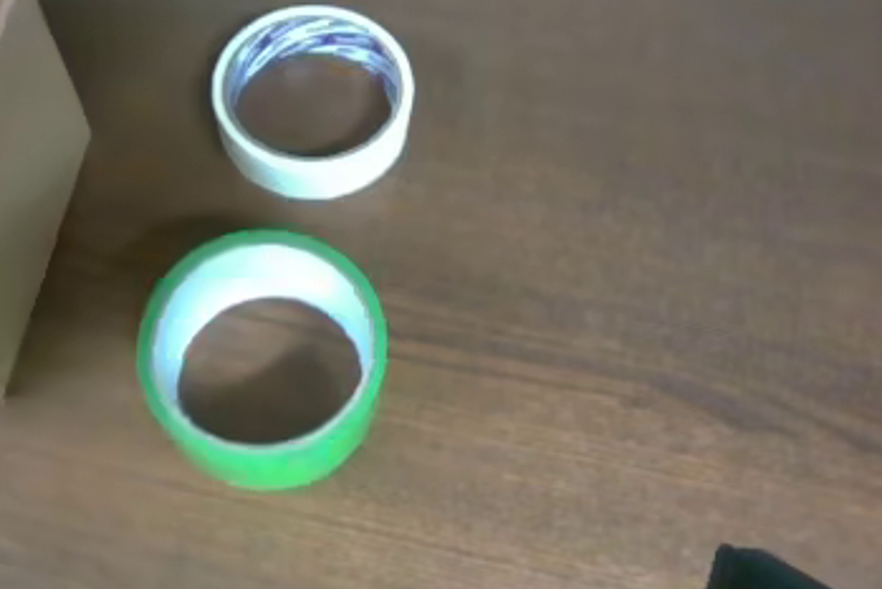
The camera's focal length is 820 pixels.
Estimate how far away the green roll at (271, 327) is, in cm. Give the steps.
Real size: about 9.2 cm
Edges: (221, 478), (302, 236)
Apparent size = sqrt((302 - 221)^2 + (478 - 236)^2) = 255 px
Depth = focal length * real size / apparent size = 820 * 9.2 / 255 = 29.6 cm
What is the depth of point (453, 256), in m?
0.361
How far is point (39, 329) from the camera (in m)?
0.347
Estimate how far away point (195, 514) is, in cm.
31.8
